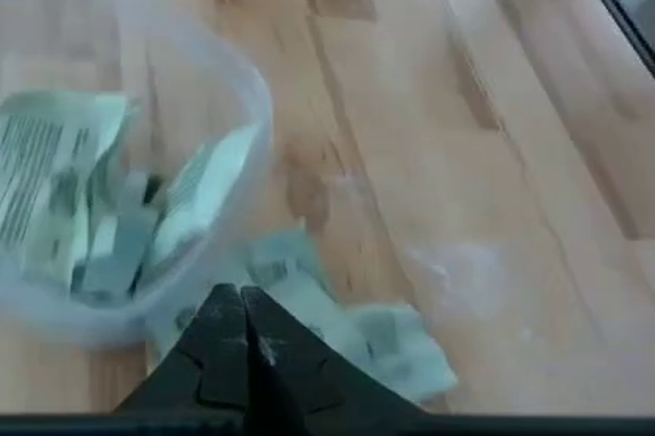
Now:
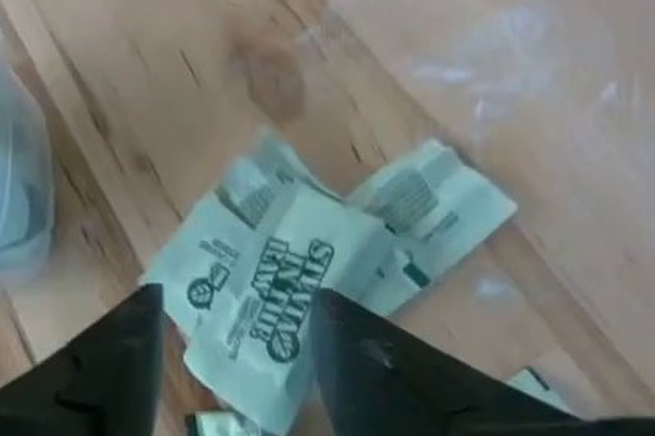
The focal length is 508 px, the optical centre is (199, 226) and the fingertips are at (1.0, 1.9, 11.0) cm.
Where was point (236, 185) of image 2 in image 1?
[262, 253]
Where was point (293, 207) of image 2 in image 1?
[302, 291]
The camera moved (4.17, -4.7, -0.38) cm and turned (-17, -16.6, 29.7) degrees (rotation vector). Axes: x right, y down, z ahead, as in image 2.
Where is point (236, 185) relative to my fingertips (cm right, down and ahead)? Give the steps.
Match in image 1: (262, 253)
Lens distortion: small
With the camera's turn undone = (262, 253) rotated by (17, 16.6, -29.7) degrees = (386, 20)
Parallax in y = 20 − 185 = -165 px
Pixels from centre = 20 − 226 = -206 px
Depth = (focal length × move down − pixels from centre × move ahead) ÷ parallax = (508 × (-4.7) − (-206) × (-0.38)) ÷ (-165) = (-2387.6 − 78.28) ÷ (-165) = -2465.88 ÷ (-165) = 14.9 cm
Right of the camera = (x − centre x) × depth ÷ focal length = (236 − 199) × 14.9 ÷ 508 = 1.1 cm
Down from the camera = (y − centre y) × depth ÷ focal length = (185 − 226) × 14.9 ÷ 508 = -1.2 cm
From the fingertips = (right, down, depth) − fingertips = (1.1, -1.2, 14.9) − (1.0, 1.9, 11.0) = (0.1, -3.1, 3.9) cm
If I closed now, would that point be between the fingertips? no
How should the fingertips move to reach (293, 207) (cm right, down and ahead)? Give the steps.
Match in image 1: (302, 291)
Lens distortion: small
With the camera's turn undone = (302, 291) rotated by (17, 16.6, -29.7) degrees = (449, 34)
Parallax in y = 34 − 207 = -173 px
Pixels from centre = 34 − 226 = -192 px
Depth = (focal length × move down − pixels from centre × move ahead) ÷ parallax = (508 × (-4.7) − (-192) × (-0.38)) ÷ (-173) = (-2387.6 − 72.96) ÷ (-173) = -2460.56 ÷ (-173) = 14.2 cm
Right of the camera = (x − centre x) × depth ÷ focal length = (293 − 199) × 14.2 ÷ 508 = 2.6 cm
Down from the camera = (y − centre y) × depth ÷ focal length = (207 − 226) × 14.2 ÷ 508 = -0.5 cm
From the fingertips = (right, down, depth) − fingertips = (2.6, -0.5, 14.2) − (1.0, 1.9, 11.0) = (1.6, -2.4, 3.2) cm
If I closed now, would that point be between the fingertips? no
